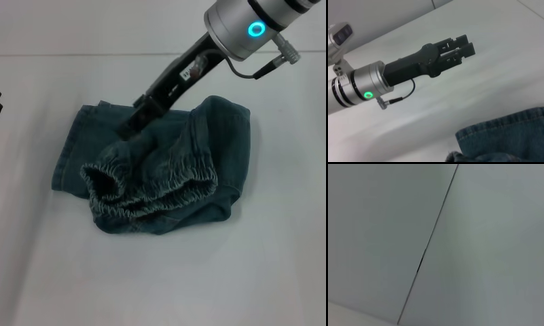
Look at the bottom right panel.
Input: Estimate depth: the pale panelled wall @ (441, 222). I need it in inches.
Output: 39.2
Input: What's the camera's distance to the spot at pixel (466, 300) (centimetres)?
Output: 99.8
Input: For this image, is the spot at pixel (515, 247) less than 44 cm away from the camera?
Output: no
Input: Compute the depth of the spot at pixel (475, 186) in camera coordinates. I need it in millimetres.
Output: 1007
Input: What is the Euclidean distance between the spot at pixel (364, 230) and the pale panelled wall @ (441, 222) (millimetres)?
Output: 206
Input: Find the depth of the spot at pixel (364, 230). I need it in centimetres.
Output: 96.9
